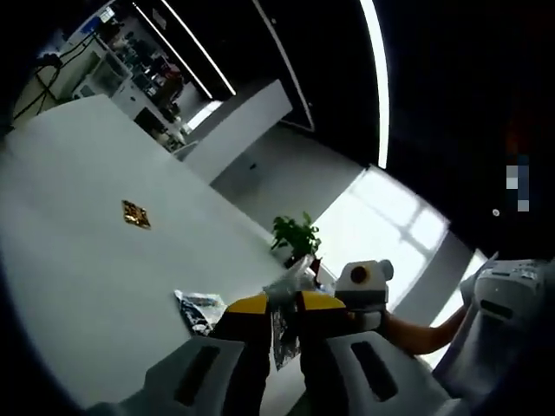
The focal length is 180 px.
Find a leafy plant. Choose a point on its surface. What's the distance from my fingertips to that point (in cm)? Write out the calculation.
Where the fingertips would meet: pixel (278, 278), depth ≈ 12.4 cm
Leafy plant: pixel (293, 233), depth ≈ 115.3 cm
Ahead = object depth - fingertip depth = 115.3 - 12.4 = 102.9 cm
Right of the fingertips ≈ 7.8 cm
Down from the fingertips ≈ 11.2 cm
Distance = sqrt(ahead^2 + right^2 + down^2) = sqrt(102.9^2 + 7.8^2 + 11.2^2) = 103.8 cm
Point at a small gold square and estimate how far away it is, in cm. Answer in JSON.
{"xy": [133, 214], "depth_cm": 26.9}
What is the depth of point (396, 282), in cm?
199.0
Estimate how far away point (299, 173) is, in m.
3.242
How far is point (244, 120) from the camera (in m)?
2.742
